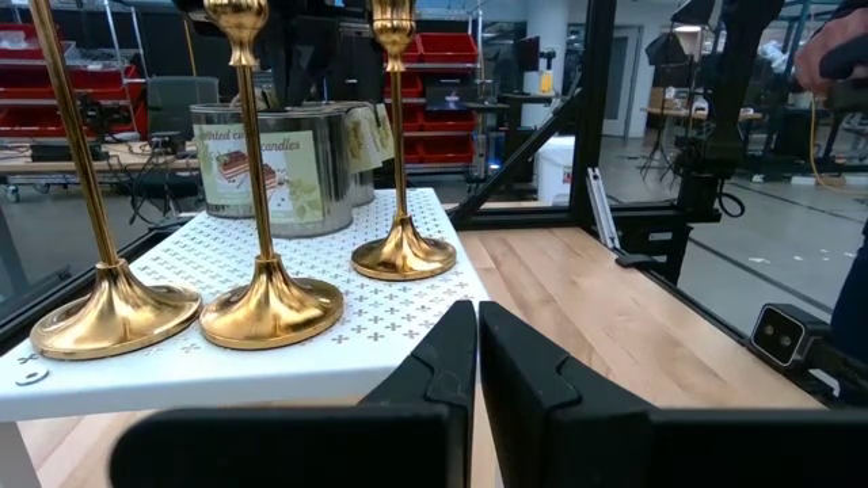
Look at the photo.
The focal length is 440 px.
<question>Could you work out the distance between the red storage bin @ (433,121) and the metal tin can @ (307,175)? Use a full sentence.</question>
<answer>The 3D distance between the red storage bin @ (433,121) and the metal tin can @ (307,175) comes to 3526 mm.</answer>
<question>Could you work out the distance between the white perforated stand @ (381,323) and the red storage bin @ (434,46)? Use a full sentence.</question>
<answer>The white perforated stand @ (381,323) and the red storage bin @ (434,46) are 3768 mm apart.</answer>
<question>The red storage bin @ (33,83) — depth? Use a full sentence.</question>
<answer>The camera sees the red storage bin @ (33,83) at a depth of 3856 mm.</answer>
